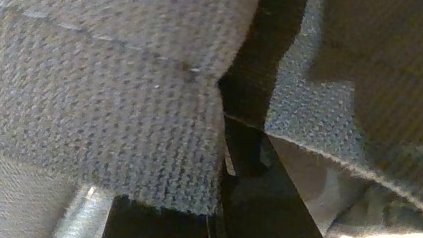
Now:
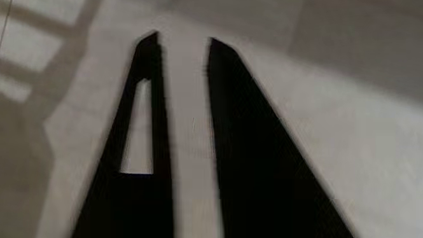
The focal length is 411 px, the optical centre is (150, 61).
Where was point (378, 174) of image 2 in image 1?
out of view
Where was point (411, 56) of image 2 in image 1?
out of view
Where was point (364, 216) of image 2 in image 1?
out of view
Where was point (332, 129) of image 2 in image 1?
out of view
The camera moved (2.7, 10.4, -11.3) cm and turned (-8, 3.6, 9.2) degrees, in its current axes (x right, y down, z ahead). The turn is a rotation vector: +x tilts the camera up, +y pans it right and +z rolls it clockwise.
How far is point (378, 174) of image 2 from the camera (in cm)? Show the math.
Match in image 1: out of view, so can't triangulate
Estimated depth ≈ 39.7 cm
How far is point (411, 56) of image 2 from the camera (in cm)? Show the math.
Match in image 1: out of view, so can't triangulate
Estimated depth ≈ 36.6 cm
